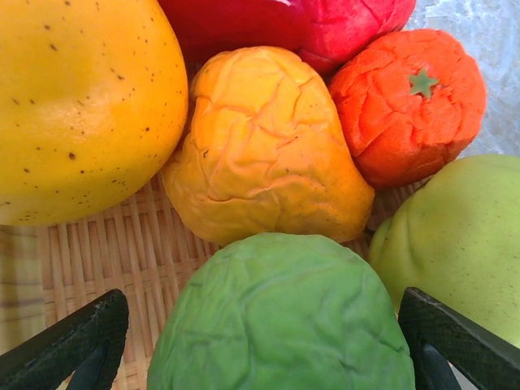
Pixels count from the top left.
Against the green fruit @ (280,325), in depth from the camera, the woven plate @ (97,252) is farther.
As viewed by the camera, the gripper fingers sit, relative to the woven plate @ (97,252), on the right.
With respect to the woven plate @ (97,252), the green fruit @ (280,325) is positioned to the right in the frame.
